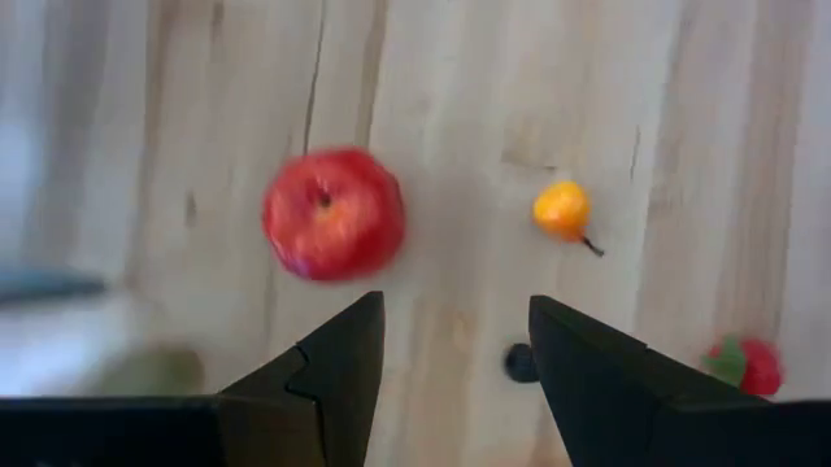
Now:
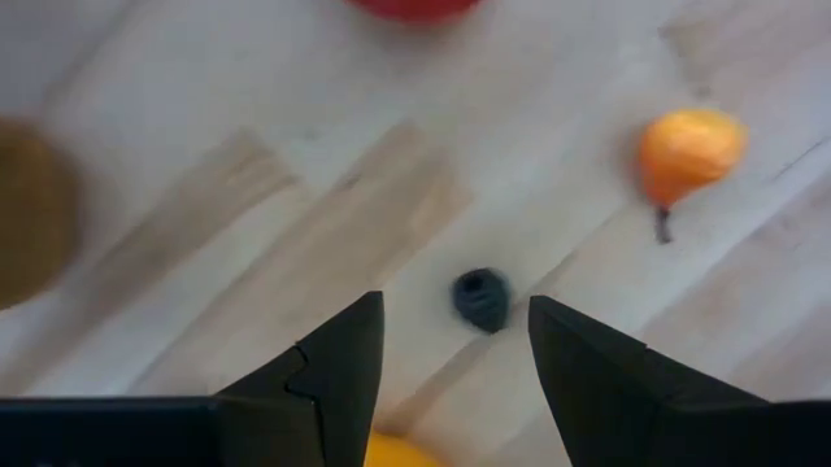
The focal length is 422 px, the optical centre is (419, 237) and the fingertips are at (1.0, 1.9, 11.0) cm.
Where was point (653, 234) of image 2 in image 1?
[592, 253]
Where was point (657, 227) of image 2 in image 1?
[591, 248]
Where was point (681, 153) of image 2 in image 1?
[555, 218]
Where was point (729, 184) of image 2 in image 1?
[610, 197]
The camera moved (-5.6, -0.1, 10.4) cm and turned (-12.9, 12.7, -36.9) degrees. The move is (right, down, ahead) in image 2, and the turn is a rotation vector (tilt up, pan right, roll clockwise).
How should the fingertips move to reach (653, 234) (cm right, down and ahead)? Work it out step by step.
In image 1: (592, 253)
Lens distortion: small
Without the rotation = (592, 253) rotated by (12.9, -12.7, 36.9) degrees = (483, 232)
Parallax in x = 483 - 653 = -170 px
Pixels from centre = 483 - 419 = 64 px
Depth = (focal length × move right - pixels from centre × move ahead) / parallax = (422 × (-5.6) - 64 × 10.4) / (-170) = (-2363.2 - 665.6) / (-170) = -3028.8 / (-170) = 17.8 cm
Right of the camera = (x - centre x) × depth / focal length = (653 - 419) × 17.8 / 422 = 9.9 cm
Down from the camera = (y - centre y) × depth / focal length = (234 - 237) × 17.8 / 422 = -0.1 cm
From the fingertips = (right, down, depth) - fingertips = (9.9, -0.1, 17.8) - (1.0, 1.9, 11.0) = (8.9, -2.0, 6.8) cm
Would the fingertips close on that exact spot? no
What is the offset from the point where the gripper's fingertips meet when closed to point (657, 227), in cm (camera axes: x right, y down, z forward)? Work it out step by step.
In image 1: (591, 248)
Lens distortion: small
Without the rotation = (591, 248) rotated by (12.9, -12.7, 36.9) degrees = (485, 228)
Parallax in x = 485 - 657 = -172 px
Pixels from centre = 485 - 419 = 66 px
Depth = (focal length × move right - pixels from centre × move ahead) / parallax = (422 × (-5.6) - 66 × 10.4) / (-172) = (-2363.2 - 686.4) / (-172) = -3049.6 / (-172) = 17.7 cm
Right of the camera = (x - centre x) × depth / focal length = (657 - 419) × 17.7 / 422 = 10.0 cm
Down from the camera = (y - centre y) × depth / focal length = (227 - 237) × 17.7 / 422 = -0.4 cm
From the fingertips = (right, down, depth) - fingertips = (10.0, -0.4, 17.7) - (1.0, 1.9, 11.0) = (9.0, -2.3, 6.7) cm
Would the fingertips close on that exact spot? no
